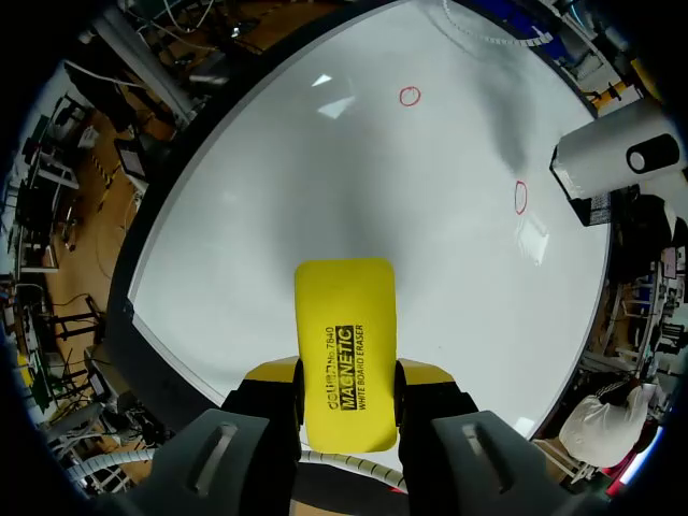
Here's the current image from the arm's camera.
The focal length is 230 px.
Input: If I'm looking through this camera, how far away is the eraser at column 345, row 311? [centimeters] No need to be exact.
Output: 10 cm
Input: distance from camera to the spot at pixel column 443, row 374? [centimeters] No need to be exact.
Output: 8 cm
Input: Need the farther of the spot at pixel column 454, row 436 and the spot at pixel column 499, row 370 from the camera.
Output: The spot at pixel column 499, row 370
Input: I'd like the distance from the camera to the spot at pixel column 491, row 297. [centimeters] No need to be exact.
Output: 19 cm
Input: Check whether the distance from the camera to the spot at pixel column 226, row 269 exceeds 10 cm.
Output: Yes
